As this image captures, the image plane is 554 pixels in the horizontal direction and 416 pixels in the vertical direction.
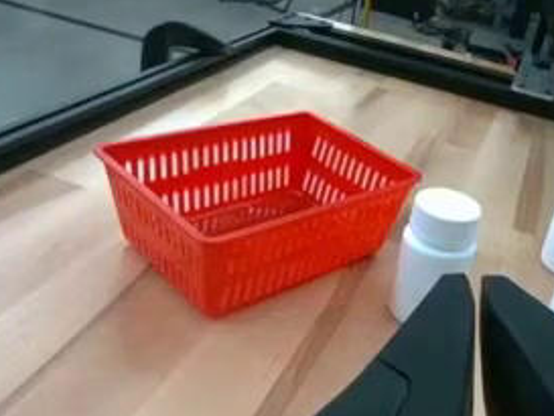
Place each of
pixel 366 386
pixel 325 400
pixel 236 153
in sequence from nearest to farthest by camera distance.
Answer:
pixel 366 386, pixel 325 400, pixel 236 153

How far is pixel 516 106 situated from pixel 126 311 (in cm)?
53.0

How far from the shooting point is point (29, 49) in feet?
8.469

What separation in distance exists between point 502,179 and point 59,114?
1.265ft

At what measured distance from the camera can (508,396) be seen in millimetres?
80

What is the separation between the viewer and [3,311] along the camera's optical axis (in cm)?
38.1

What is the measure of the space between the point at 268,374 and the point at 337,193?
7.20 inches

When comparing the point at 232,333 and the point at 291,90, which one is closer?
the point at 232,333

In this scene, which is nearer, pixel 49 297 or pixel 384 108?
pixel 49 297

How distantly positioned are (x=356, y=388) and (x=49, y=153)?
506 mm

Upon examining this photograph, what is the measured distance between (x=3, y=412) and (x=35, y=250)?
125 mm

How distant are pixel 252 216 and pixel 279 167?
0.047 metres

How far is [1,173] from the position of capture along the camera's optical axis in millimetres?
507

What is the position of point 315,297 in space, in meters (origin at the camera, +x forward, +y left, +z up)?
(0.407, -0.025, -0.054)

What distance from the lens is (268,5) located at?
3326mm

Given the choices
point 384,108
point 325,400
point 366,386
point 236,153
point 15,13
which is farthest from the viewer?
point 15,13

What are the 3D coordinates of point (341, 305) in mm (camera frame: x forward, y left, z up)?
(401, -40, -59)

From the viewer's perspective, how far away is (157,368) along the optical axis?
351 millimetres

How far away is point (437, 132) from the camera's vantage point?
66.8cm

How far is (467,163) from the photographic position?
24.29 inches

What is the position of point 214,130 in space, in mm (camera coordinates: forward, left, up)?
(472, 41, 53)

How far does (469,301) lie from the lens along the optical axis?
9.1cm

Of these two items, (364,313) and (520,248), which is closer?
(364,313)
